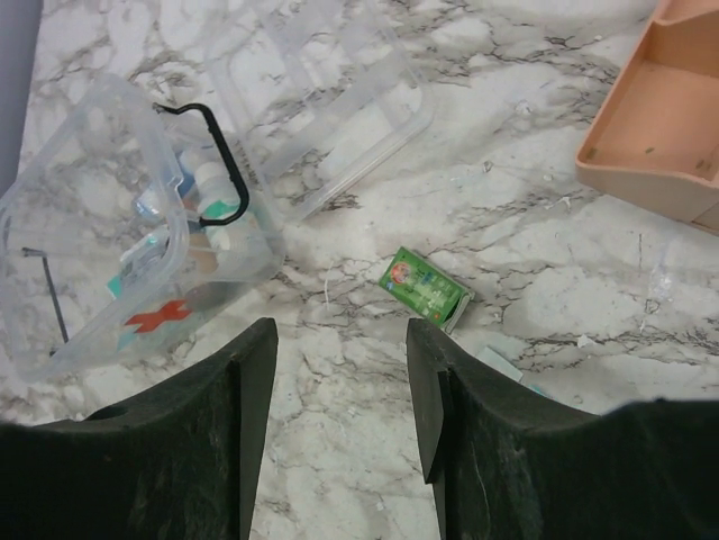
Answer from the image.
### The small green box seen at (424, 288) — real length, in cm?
6.1 cm

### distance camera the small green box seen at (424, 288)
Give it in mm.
306 mm

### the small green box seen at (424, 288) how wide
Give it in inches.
1.3 in

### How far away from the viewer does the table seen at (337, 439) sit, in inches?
14.0 in

